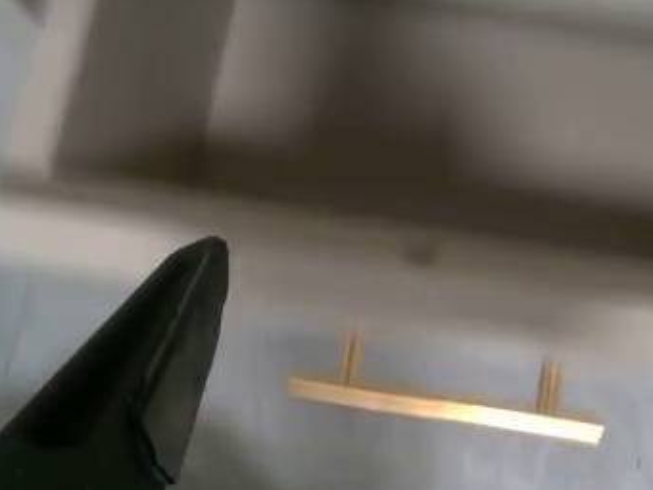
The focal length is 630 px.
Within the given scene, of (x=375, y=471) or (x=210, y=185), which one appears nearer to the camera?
(x=210, y=185)

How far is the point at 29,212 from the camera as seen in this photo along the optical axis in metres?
0.26

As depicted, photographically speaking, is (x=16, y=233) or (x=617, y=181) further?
(x=617, y=181)

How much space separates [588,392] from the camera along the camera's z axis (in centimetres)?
64.4

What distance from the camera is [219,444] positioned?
705mm

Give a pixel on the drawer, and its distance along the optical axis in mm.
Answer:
(465,143), 379 mm

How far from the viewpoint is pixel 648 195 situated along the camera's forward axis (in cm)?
35.9

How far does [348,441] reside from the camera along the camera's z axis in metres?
0.68

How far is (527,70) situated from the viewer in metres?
0.38

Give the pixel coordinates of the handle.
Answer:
(446,408)

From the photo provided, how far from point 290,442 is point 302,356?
95 millimetres

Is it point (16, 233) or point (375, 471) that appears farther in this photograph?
point (375, 471)

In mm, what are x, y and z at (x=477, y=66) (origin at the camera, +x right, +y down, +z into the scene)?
(94, -111, 386)

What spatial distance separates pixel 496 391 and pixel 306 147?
0.41 meters

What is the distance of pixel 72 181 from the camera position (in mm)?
282

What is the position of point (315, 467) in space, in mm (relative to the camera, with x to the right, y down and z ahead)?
(-10, 241, 679)

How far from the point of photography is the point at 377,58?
1.291 ft

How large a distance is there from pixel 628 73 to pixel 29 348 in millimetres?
697

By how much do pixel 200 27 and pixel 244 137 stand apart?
0.07 meters
